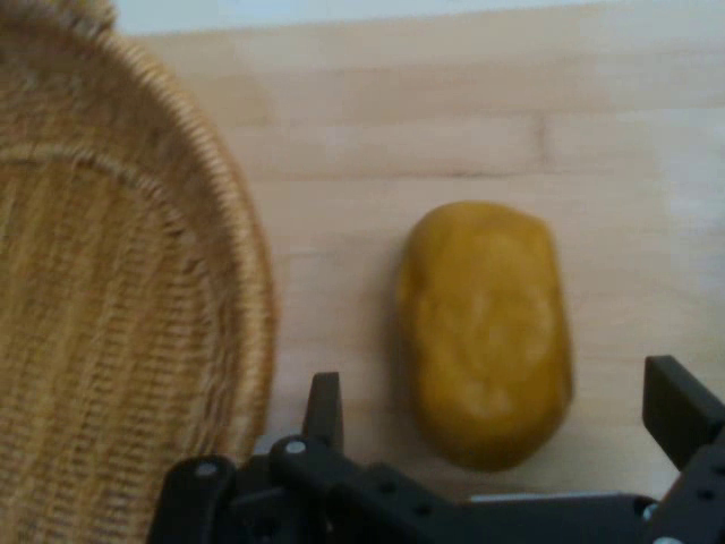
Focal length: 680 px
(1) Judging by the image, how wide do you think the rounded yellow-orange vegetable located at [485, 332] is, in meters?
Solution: About 0.052 m across.
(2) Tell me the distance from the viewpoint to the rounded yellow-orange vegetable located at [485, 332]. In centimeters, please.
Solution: Roughly 21.4 cm from the viewpoint.
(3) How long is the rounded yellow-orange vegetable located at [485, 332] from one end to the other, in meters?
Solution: About 0.088 m, I think.
